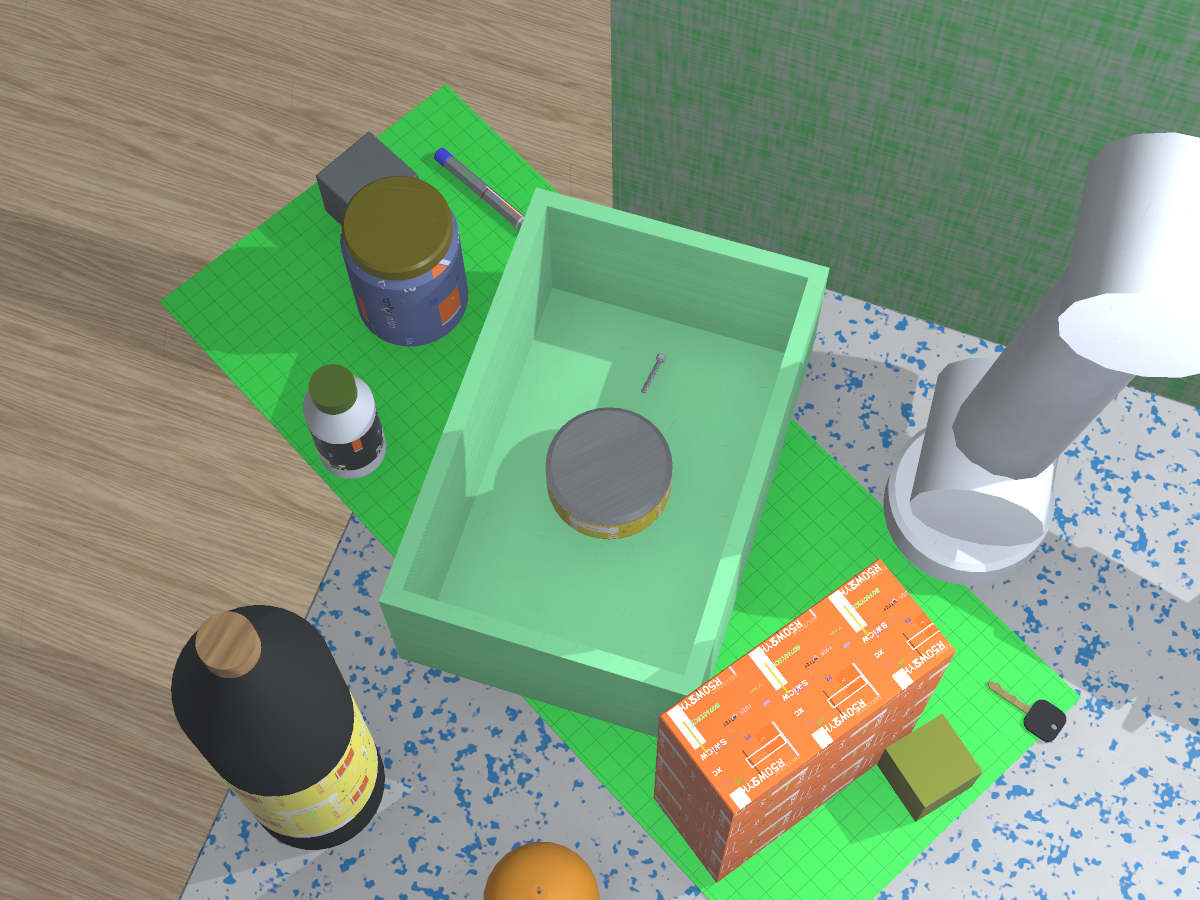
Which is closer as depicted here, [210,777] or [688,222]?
[688,222]

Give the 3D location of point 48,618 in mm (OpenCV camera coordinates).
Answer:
(-634, 194, 2235)

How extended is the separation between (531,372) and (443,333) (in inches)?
2.67

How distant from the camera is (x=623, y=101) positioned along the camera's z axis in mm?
1765

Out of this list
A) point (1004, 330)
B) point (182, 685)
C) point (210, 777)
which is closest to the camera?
point (182, 685)

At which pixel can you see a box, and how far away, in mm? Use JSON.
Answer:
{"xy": [796, 718], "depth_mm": 1053}

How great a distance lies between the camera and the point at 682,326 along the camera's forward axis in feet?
4.50

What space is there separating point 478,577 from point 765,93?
584 mm

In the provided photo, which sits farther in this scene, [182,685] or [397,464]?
[397,464]

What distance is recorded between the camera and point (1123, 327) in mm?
946

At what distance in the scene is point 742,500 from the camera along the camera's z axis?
119.4 centimetres

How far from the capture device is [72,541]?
7.450 ft

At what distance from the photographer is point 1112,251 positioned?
0.93 m

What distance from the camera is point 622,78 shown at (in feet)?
5.68

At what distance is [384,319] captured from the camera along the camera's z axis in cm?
133.0

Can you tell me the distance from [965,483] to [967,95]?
0.51 meters

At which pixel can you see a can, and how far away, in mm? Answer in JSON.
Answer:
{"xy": [609, 473], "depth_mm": 1291}

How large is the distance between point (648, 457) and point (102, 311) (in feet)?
4.19

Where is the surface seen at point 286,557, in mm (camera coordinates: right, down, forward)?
(-365, 125, 2260)
